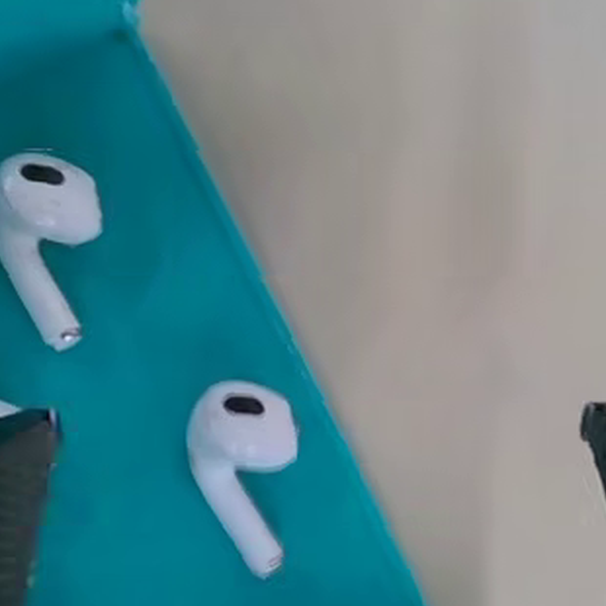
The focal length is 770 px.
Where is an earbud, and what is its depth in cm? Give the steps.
Location: (43, 198)
Opposite edges: (45, 155), (45, 341)
Apparent span = 341 − 155 = 186 px
Physical span ≈ 4.0 cm
Distance = focal length × physical span / apparent span = 770 × 4.0 / 186 = 16.6 cm
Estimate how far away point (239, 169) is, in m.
0.184
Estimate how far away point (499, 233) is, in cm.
19.1
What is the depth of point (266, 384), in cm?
17.7
